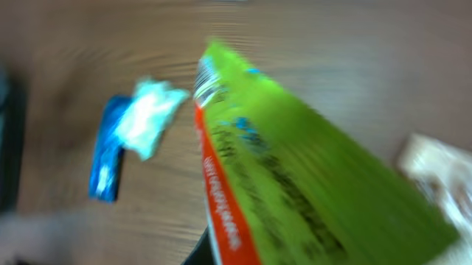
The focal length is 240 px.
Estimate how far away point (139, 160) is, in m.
0.439
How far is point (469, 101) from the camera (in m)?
0.283
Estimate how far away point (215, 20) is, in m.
0.389
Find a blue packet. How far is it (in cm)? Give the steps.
Position in the image: (108, 146)
Opposite edges: (101, 200), (117, 96)
Size in the image = sqrt((117 - 101)^2 + (200 - 96)^2) = 105 px
Real size: about 19.6 cm
Distance from the camera = focal length * real size / size in the image = 240 * 19.6 / 105 = 44.8 cm
